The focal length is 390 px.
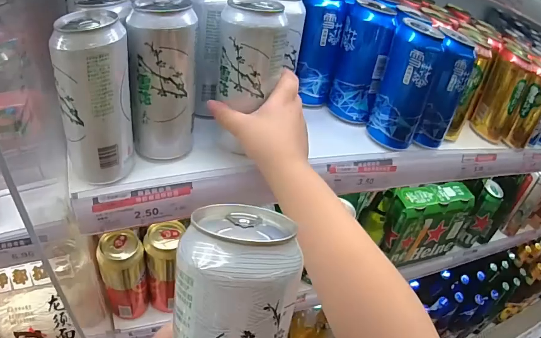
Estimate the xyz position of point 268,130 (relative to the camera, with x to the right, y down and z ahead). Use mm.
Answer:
(-1, -35, 361)

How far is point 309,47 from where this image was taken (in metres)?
0.49

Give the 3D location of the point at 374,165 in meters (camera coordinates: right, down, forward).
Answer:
(0.130, -0.009, 0.475)

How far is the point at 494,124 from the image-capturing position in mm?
592

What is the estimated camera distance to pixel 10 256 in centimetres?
33.1

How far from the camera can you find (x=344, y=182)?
0.46 meters

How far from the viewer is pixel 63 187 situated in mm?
349

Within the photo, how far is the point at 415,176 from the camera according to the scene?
0.51 metres

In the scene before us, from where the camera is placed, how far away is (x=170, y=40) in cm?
33.4

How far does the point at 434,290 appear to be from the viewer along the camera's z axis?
0.91 metres

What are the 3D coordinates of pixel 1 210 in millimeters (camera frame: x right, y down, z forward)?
(-288, 32, 348)

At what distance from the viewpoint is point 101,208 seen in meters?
0.35
